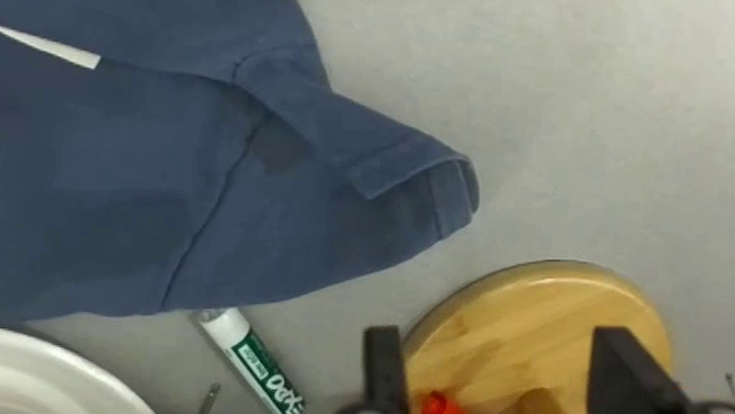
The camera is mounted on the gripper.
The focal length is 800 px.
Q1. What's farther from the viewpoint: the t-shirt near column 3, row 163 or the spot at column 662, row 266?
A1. The spot at column 662, row 266

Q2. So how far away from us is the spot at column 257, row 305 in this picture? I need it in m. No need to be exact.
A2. 0.39 metres

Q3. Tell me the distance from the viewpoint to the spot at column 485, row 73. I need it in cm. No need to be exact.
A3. 36 centimetres

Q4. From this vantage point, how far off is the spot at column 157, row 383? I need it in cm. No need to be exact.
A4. 40 centimetres

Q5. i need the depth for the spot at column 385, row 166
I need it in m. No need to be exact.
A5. 0.30 metres

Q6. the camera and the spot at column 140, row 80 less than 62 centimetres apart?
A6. Yep

